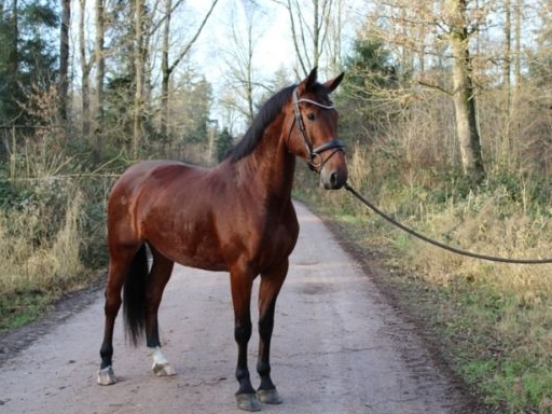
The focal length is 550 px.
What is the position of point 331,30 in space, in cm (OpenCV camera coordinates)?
(346, -1100, 3443)

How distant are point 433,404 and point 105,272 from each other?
21.5ft

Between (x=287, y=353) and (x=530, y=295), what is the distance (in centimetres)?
286

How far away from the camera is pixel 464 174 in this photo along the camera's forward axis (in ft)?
42.4

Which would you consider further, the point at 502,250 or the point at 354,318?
the point at 502,250

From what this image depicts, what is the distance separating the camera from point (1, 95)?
19.5 m

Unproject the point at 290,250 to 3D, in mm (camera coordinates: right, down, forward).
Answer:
(104, 314, 3969)

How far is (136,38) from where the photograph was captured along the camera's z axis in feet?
67.8

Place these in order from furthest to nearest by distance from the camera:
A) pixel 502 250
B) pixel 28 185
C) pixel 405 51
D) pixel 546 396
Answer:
pixel 405 51, pixel 28 185, pixel 502 250, pixel 546 396

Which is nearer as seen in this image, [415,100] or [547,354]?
[547,354]

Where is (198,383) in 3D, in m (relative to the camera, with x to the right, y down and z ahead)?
(-0.60, 1.37, 4.28)

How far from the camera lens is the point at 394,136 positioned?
1773cm

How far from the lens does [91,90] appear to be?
803 inches

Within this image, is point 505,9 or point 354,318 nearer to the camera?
point 354,318

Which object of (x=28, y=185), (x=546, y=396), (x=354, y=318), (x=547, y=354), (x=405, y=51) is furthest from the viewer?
(x=405, y=51)

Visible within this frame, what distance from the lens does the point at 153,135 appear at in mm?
21517

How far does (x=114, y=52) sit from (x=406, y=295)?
16157 mm

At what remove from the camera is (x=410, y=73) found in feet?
52.6

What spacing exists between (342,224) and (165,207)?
12040mm

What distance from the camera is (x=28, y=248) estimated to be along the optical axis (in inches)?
314

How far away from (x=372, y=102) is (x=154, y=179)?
636 inches

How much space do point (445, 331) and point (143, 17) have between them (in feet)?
62.4

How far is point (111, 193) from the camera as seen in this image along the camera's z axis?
16.1 feet
